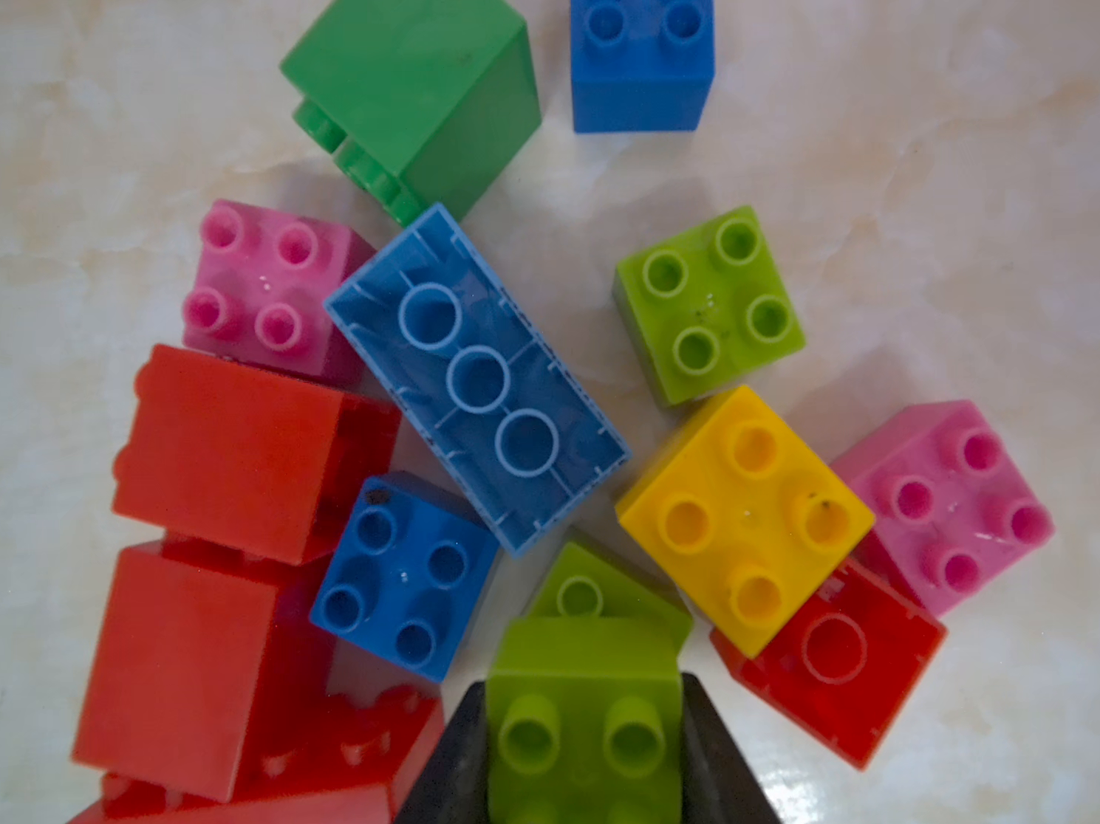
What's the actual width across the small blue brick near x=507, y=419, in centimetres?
3.1 centimetres
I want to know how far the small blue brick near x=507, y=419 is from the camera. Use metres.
0.100 metres
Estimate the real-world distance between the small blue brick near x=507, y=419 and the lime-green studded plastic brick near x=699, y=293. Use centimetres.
4.7 centimetres
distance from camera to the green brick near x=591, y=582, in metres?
0.107 metres
